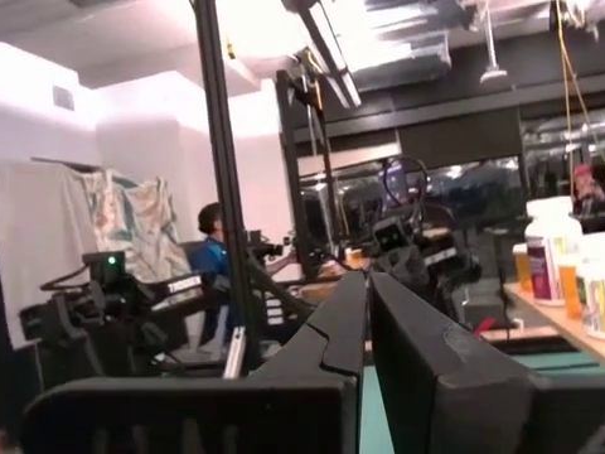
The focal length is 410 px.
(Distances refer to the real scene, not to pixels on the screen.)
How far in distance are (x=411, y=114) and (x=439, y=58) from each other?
652mm

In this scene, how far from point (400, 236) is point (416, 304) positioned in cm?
55.1

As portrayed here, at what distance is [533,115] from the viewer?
12.680 ft

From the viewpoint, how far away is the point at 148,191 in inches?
139.28

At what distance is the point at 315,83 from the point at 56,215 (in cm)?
213.2

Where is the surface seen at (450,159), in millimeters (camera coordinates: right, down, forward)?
(1508, -686, 4081)

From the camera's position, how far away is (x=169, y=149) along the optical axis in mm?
3461

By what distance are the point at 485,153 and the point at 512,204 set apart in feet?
1.917

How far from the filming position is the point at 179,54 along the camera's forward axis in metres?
3.270

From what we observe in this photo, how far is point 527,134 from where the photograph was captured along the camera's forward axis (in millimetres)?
3895

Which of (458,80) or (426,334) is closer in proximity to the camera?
(426,334)

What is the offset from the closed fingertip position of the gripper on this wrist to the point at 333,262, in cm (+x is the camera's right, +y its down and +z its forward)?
(14.6, 17.0, 205.7)

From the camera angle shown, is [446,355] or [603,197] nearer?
[446,355]

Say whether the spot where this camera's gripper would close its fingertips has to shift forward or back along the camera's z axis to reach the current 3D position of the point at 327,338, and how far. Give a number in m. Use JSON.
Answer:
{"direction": "back", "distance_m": 0.038}

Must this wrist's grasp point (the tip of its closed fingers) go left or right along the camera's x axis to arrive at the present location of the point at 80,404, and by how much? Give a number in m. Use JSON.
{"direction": "left", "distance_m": 0.038}

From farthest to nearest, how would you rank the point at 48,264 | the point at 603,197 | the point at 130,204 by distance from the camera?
1. the point at 603,197
2. the point at 130,204
3. the point at 48,264

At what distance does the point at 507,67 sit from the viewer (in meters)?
3.896

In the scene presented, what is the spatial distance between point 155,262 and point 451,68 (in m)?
3.346

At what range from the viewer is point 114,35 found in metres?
3.005

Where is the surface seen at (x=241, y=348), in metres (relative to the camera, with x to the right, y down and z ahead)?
(-0.118, 0.239, 0.821)

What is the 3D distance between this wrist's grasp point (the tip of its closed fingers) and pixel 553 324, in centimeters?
43.3

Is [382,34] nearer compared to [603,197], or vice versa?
[382,34]

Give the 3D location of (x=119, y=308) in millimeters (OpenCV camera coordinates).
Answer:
(-378, 169, 884)

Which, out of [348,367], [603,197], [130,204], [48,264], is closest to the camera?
[348,367]

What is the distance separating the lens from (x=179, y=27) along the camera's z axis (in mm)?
2995

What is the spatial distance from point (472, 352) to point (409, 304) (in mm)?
21

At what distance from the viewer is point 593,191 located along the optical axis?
3798 millimetres
